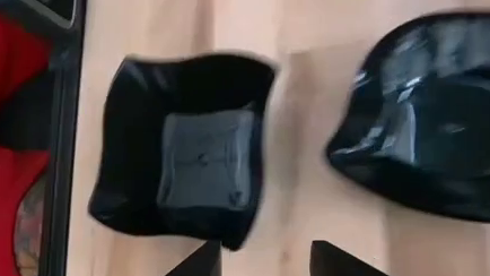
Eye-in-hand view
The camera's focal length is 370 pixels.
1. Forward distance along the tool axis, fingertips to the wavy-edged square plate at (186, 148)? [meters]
0.100 m
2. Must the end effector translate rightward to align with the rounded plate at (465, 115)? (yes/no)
yes
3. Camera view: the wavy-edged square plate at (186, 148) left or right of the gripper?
left
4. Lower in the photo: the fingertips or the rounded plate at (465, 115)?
the fingertips
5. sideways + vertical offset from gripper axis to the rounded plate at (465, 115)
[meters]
0.085 m to the right, 0.031 m up
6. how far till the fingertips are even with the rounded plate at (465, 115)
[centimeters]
5.9 cm
